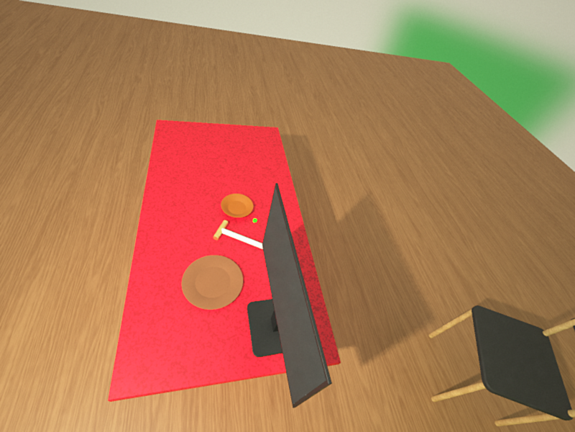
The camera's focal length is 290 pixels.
3D distance between the monitor at (287, 312) and the spot at (259, 312) ... 1.1 feet.
viewer distance to the hammer at (235, 235) ... 4.6 feet.
less depth (the plate at (236, 205) vs the spot at (78, 239)) ... The plate at (236, 205).
d(the plate at (236, 205), the hammer at (235, 235)) ... 0.7 feet.
the spot at (429, 374) farther than the spot at (216, 280) by ... 1.7 feet.
the monitor at (287, 312) camera distance ... 2.9 feet.
foreground pick, the spot at (259, 312) vs the spot at (185, 215) ... The spot at (259, 312).
more distant of the spot at (292, 381) / the spot at (213, 213) ... The spot at (213, 213).
